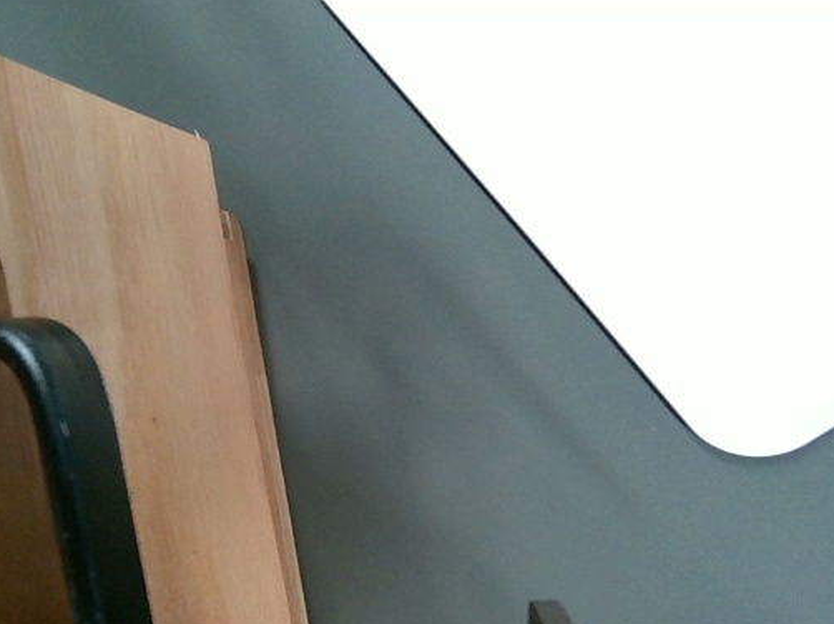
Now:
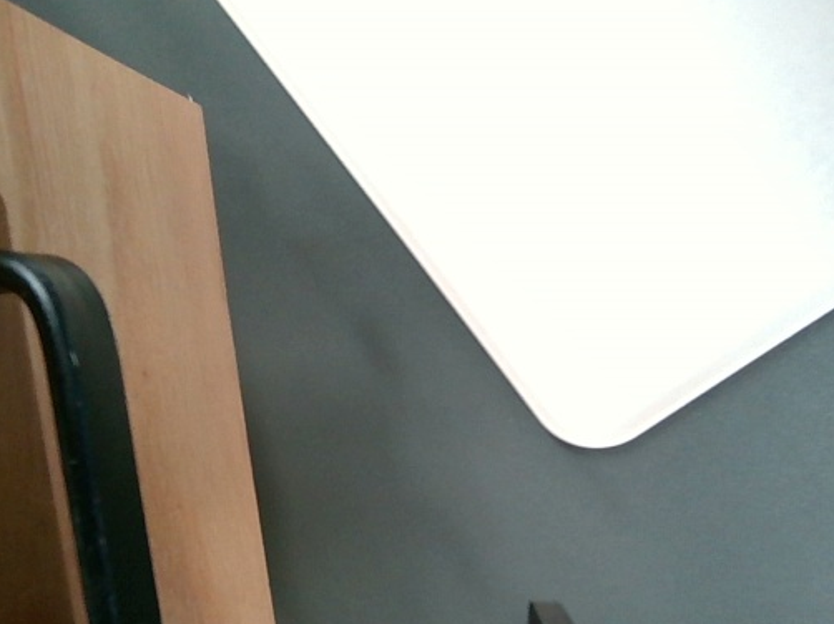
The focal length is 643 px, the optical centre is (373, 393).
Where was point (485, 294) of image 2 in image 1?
[621, 293]
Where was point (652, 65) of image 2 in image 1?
[814, 32]
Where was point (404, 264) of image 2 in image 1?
[527, 264]
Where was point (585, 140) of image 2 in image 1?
[734, 120]
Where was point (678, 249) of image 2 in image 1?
out of view
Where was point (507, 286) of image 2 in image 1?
[645, 283]
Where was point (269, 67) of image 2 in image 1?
[373, 61]
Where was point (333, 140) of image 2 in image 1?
[445, 134]
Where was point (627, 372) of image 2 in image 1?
[786, 372]
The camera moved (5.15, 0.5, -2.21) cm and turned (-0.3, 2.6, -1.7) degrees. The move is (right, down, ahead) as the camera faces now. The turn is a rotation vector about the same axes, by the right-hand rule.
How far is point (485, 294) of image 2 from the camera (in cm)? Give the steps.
Same point in image 1: (621, 293)
Lens distortion: small
Without the rotation = (621, 293) rotated by (0.3, -2.6, 1.7) degrees = (591, 298)
Parallax in x = 591 - 485 = 106 px
Pixels from centre = 591 - 373 = 218 px
Depth = (focal length * move right - pixels from centre * move ahead) / parallax = (643 * 5.15 - 218 * (-2.21)) / 106 = (3311.45 - (-481.78)) / 106 = 3793.23 / 106 = 35.8 cm
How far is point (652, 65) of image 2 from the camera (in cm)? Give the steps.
Same point in image 1: (814, 32)
Lens distortion: small
Without the rotation = (814, 32) rotated by (0.3, -2.6, 1.7) degrees = (784, 51)
Parallax in x = 784 - 652 = 132 px
Pixels from centre = 784 - 373 = 411 px
Depth = (focal length * move right - pixels from centre * move ahead) / parallax = (643 * 5.15 - 411 * (-2.21)) / 132 = (3311.45 - (-908.31)) / 132 = 4219.76 / 132 = 32.0 cm
